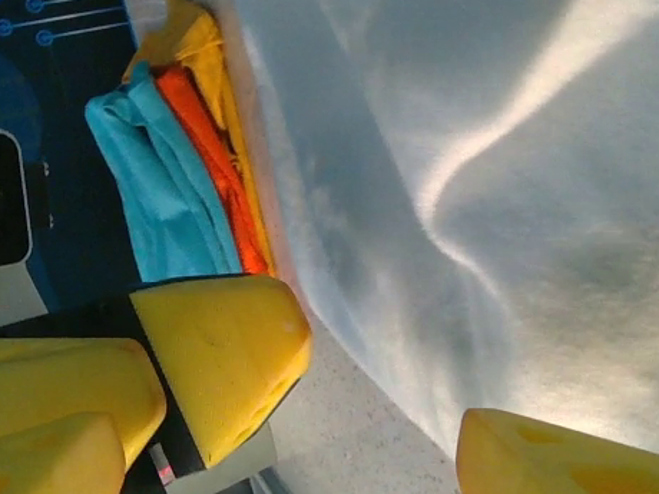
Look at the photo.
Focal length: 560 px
[INFO] distance from fingertips to the cloth seen at (174, 209): 11 inches
